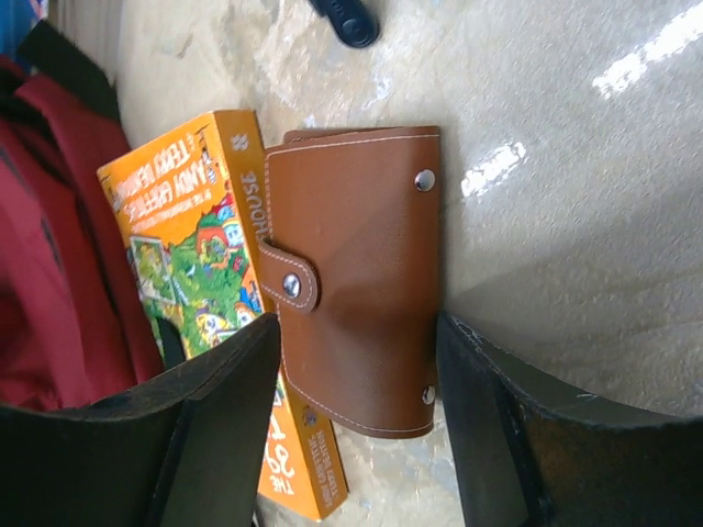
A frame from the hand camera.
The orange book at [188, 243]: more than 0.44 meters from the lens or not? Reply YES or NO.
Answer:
NO
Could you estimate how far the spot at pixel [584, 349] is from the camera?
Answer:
0.121 meters
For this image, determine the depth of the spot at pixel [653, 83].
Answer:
0.094 meters
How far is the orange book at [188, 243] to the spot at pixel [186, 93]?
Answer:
0.082 meters
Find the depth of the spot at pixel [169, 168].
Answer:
0.192 meters
